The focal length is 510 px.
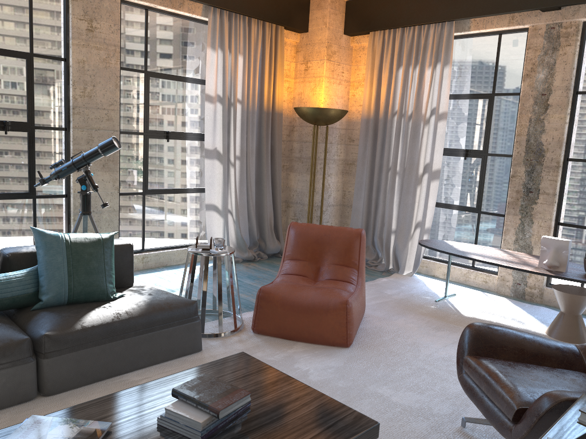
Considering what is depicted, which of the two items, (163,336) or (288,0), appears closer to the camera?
(163,336)

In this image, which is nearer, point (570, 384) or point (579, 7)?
point (570, 384)

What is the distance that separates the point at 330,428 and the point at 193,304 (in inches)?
62.9

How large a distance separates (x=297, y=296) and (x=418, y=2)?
372 centimetres

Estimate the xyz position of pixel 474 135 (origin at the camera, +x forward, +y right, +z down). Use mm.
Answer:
(5502, 1970, -909)

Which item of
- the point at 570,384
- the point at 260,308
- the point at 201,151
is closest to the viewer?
the point at 570,384

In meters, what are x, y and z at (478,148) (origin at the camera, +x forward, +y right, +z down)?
(5.49, 2.00, -0.77)

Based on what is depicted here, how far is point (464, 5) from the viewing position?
5197 mm

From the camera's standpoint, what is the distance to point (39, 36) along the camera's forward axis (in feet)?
14.6

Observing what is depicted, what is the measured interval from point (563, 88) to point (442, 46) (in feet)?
4.42

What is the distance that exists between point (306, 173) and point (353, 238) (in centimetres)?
246

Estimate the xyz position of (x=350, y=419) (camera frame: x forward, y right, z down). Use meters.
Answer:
(2.12, 0.24, 0.84)

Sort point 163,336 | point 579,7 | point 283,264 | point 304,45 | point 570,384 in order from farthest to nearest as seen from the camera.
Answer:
point 304,45, point 579,7, point 283,264, point 163,336, point 570,384

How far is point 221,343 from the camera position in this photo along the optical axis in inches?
141

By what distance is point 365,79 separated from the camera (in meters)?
6.22

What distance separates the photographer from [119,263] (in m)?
3.51

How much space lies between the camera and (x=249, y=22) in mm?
5822

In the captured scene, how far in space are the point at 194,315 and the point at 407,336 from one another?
166 cm

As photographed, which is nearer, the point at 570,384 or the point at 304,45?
the point at 570,384

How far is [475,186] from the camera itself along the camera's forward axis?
554 cm

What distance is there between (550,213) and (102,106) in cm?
445

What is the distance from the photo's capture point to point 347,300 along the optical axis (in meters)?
3.63

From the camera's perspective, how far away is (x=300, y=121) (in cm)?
652
